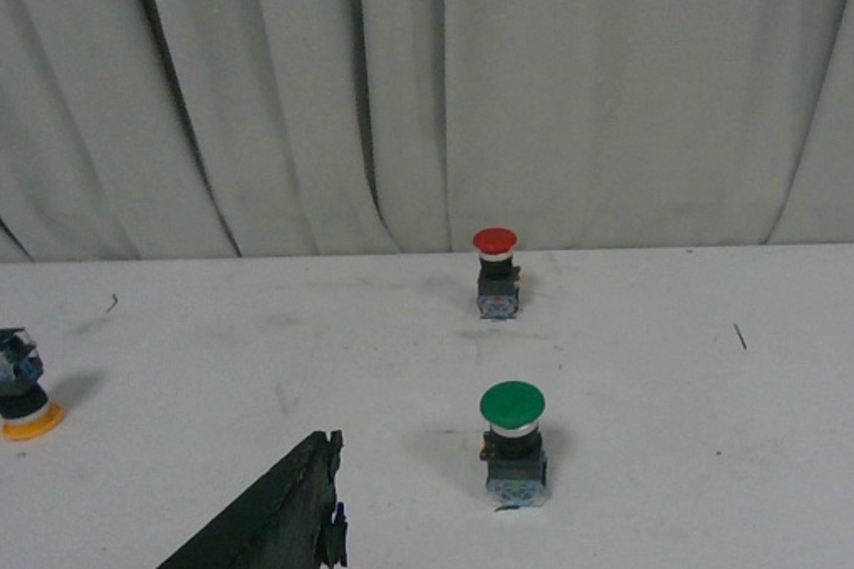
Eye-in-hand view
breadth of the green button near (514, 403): 3.7 centimetres.
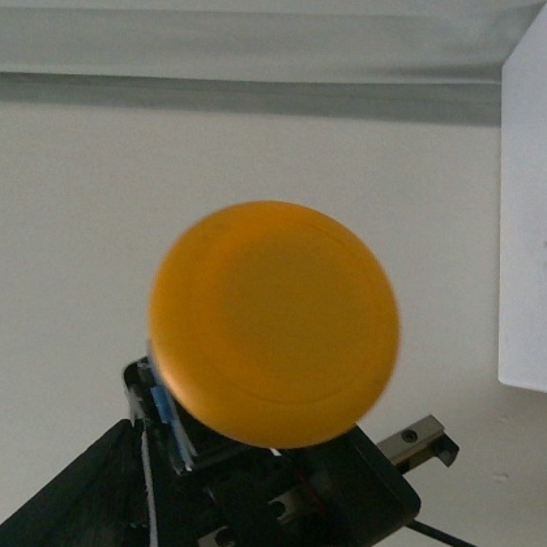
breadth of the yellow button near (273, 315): 3.8 centimetres.
